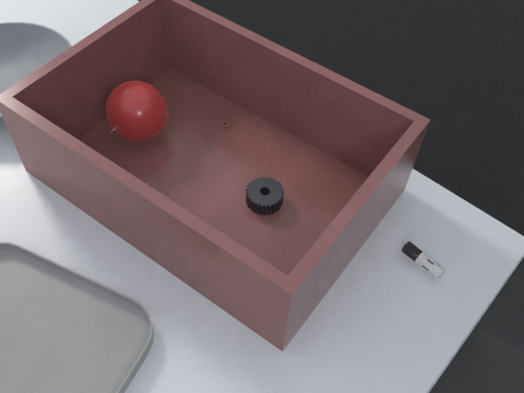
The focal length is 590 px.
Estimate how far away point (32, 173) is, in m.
0.712
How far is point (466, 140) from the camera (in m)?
1.090
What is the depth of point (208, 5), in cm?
136.0
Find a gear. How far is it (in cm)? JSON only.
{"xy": [264, 196], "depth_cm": 68.3}
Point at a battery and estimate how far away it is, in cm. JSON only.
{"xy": [423, 259], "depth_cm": 64.8}
